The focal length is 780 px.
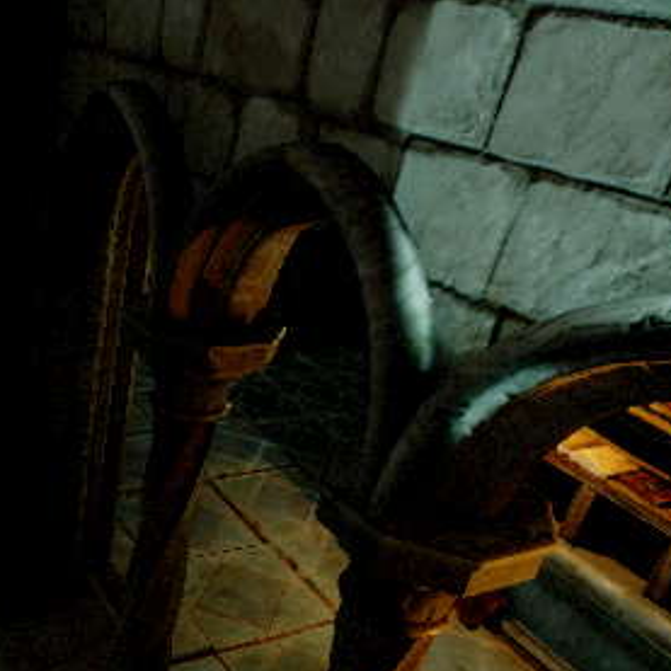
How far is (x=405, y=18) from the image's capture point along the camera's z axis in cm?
163

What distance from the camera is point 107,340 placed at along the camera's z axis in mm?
3164

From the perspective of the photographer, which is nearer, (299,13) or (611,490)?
(299,13)

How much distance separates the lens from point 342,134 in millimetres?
1767

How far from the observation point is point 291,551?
575 cm

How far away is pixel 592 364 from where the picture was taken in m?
1.27

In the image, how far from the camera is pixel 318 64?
1822 mm

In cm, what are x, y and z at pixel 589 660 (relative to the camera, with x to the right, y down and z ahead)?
(156, 209, 515)

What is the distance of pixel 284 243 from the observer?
2.06m

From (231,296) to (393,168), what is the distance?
655 mm

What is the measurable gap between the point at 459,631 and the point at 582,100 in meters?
4.78

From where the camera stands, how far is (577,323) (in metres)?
1.20

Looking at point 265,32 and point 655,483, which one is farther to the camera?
point 655,483

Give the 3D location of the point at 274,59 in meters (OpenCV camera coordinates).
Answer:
(-0.17, -0.64, 1.94)

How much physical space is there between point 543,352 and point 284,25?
3.51ft

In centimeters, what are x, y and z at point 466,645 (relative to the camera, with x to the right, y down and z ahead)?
(85, 212, 533)

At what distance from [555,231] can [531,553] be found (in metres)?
0.58

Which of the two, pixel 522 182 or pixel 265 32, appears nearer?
pixel 522 182

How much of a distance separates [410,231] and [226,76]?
795mm

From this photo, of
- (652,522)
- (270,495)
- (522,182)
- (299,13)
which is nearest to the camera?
(522,182)

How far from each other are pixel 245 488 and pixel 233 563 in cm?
109

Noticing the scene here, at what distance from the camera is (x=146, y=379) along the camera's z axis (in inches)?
321

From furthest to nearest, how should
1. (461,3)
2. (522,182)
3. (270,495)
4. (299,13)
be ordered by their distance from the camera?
1. (270,495)
2. (299,13)
3. (461,3)
4. (522,182)
